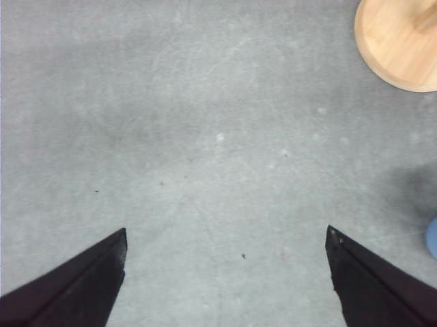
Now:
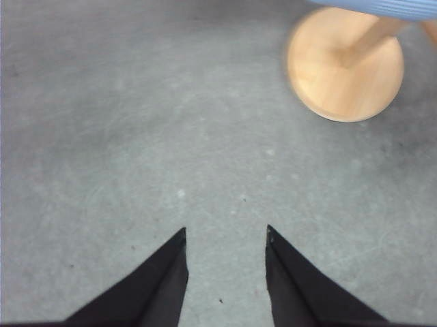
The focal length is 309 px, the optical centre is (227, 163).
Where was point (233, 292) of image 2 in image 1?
[259, 250]
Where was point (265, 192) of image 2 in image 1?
[309, 151]
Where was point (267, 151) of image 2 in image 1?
[318, 109]
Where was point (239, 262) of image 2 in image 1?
[269, 219]
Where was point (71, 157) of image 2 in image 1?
[116, 81]
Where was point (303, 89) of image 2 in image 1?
[369, 48]
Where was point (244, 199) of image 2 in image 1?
[286, 154]
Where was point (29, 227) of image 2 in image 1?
[63, 144]
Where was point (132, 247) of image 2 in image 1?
[161, 183]
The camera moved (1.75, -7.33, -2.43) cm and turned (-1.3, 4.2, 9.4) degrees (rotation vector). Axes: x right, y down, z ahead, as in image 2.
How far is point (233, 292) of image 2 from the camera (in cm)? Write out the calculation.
Match in image 1: (259, 250)
Lens distortion: small
With the camera's turn undone = (259, 250) rotated by (1.3, -4.2, -9.4) degrees = (249, 238)
Parallax in y = 238 - 292 = -54 px
Pixels from centre = 238 - 163 = 75 px
Depth = (focal length * move down - pixels from centre * move ahead) / parallax = (309 * (-7.33) - 75 * (-2.43)) / (-54) = (-2264.97 - (-182.25)) / (-54) = -2082.72 / (-54) = 38.6 cm
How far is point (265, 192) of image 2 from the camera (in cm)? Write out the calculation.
Match in image 1: (309, 151)
Lens distortion: small
With the camera's turn undone = (309, 151) rotated by (1.3, -4.2, -9.4) degrees = (282, 133)
Parallax in y = 133 - 192 = -59 px
Pixels from centre = 133 - 163 = -30 px
Depth = (focal length * move down - pixels from centre * move ahead) / parallax = (309 * (-7.33) - (-30) * (-2.43)) / (-59) = (-2264.97 - 72.9) / (-59) = -2337.87 / (-59) = 39.6 cm
